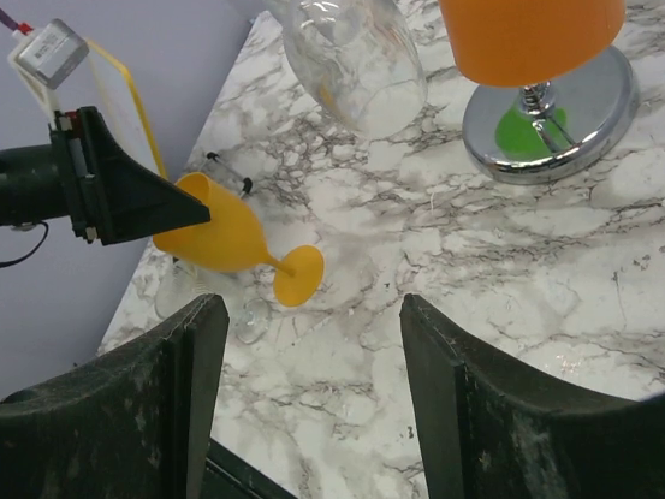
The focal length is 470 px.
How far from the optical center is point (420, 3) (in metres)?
0.614

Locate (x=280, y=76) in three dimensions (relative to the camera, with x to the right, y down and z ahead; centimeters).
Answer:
(-8.4, -28.2, 76.4)

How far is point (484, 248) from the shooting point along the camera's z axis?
412 millimetres

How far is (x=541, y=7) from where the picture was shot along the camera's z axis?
19.9cm

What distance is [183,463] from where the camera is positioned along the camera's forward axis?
0.105 metres

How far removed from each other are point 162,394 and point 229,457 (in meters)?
0.453

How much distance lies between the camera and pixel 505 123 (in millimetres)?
426

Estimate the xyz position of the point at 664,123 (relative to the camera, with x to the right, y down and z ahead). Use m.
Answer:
(0.256, -0.097, 0.360)

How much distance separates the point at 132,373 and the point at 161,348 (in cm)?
1.4

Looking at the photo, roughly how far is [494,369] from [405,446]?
330mm

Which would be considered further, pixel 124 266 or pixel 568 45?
pixel 124 266

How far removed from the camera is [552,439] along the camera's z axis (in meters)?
0.047

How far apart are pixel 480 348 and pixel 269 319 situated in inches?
18.19

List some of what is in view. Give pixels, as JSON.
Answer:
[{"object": "yellow glass", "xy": [231, 243]}]

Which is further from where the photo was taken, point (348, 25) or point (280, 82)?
point (280, 82)

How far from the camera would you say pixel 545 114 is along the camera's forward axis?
1.322ft

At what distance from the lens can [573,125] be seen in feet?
1.262

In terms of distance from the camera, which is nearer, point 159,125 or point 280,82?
point 280,82
